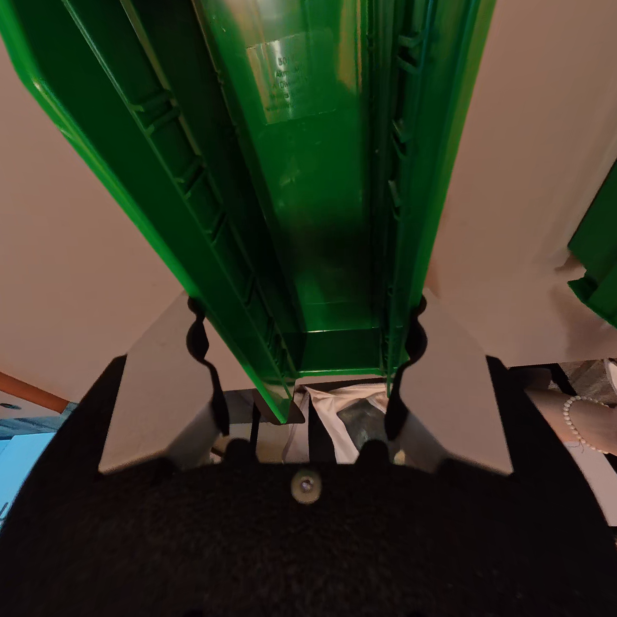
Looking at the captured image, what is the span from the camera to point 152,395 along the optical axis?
72 mm

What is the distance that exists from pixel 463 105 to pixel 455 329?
0.069 m

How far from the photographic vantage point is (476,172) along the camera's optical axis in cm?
19.2

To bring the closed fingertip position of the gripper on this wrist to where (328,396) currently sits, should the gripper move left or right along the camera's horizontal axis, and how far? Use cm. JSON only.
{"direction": "right", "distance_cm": 4.9}

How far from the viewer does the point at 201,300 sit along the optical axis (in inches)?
4.57

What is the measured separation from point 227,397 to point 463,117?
2541 mm

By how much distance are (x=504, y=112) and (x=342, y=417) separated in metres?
0.599

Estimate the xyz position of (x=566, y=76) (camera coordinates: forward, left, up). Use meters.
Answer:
(0.151, -0.151, 0.135)

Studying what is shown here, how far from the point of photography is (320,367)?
9.90 inches

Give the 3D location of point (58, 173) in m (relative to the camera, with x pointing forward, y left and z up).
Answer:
(0.204, 0.196, 0.106)

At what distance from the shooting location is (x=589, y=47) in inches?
5.60

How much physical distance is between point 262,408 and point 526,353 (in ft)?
1.780

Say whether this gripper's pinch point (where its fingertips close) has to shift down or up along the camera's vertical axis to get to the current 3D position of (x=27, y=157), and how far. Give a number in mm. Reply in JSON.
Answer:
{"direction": "up", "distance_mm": 100}

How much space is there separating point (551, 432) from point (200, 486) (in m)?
0.082

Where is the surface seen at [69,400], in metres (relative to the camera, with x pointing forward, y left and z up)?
(0.560, 0.517, -0.198)

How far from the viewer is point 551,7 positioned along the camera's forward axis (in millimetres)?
132

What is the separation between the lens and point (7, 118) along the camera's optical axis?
177 millimetres

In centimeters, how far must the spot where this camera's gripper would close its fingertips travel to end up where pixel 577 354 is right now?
43.7

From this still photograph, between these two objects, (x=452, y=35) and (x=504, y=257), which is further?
(x=504, y=257)

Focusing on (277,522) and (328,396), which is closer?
(277,522)

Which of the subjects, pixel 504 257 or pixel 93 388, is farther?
pixel 504 257

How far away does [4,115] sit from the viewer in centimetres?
17.6

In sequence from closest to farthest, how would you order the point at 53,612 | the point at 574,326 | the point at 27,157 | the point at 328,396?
the point at 53,612, the point at 27,157, the point at 574,326, the point at 328,396

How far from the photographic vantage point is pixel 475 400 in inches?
2.80

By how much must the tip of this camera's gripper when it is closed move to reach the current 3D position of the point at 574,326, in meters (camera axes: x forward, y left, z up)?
(0.164, -0.326, -0.036)

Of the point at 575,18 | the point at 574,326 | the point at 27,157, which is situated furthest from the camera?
the point at 574,326

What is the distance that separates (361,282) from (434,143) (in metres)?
0.142
